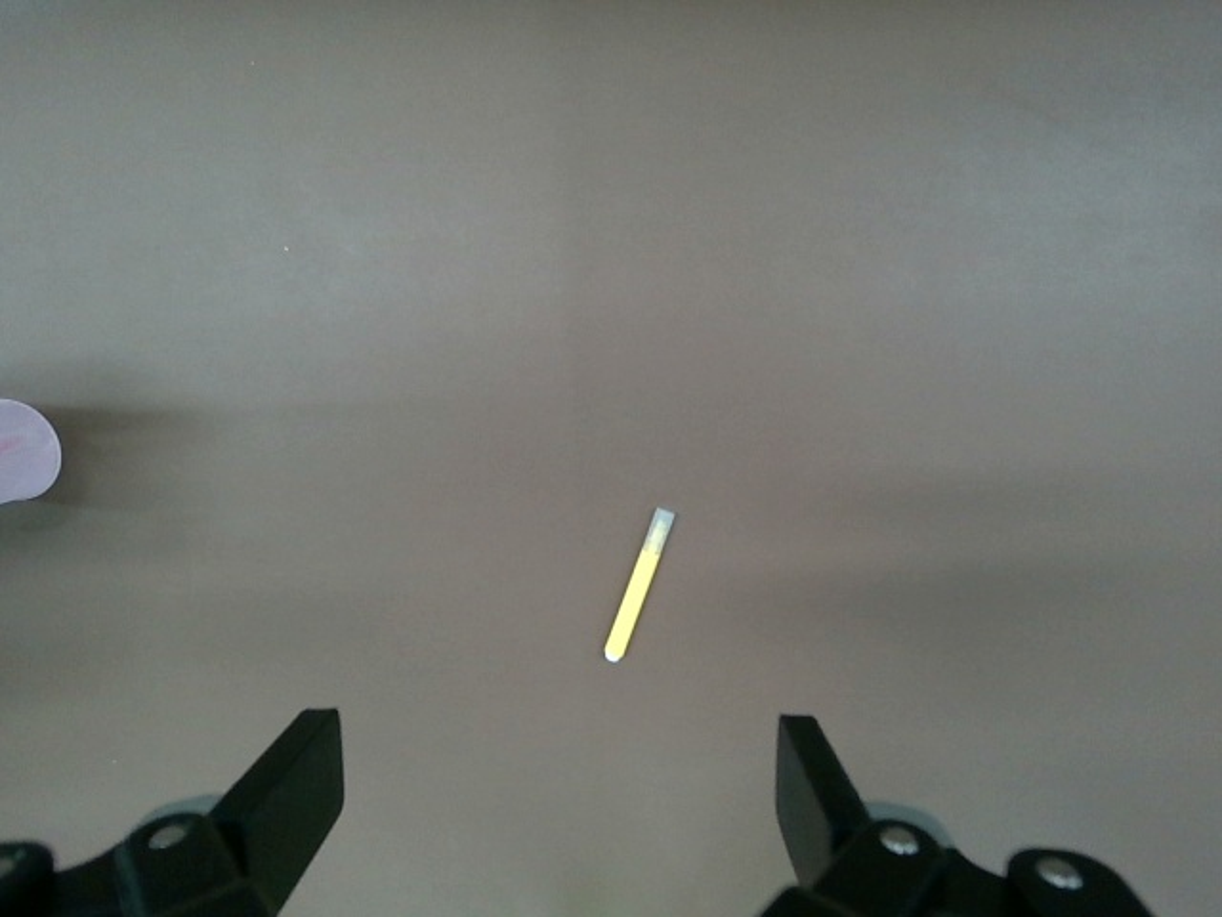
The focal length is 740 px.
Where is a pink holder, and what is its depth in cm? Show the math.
Pixel: (23, 451)
Edges: (31, 407), (31, 497)
Size in the image = 497 − 407 = 90 px
Actual size ≈ 7.0 cm
Distance from the camera = focal length × actual size ÷ size in the image = 740 × 7.0 ÷ 90 = 57.6 cm
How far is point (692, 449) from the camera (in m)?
0.582
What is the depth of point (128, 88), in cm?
54.9
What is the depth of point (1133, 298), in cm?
55.4
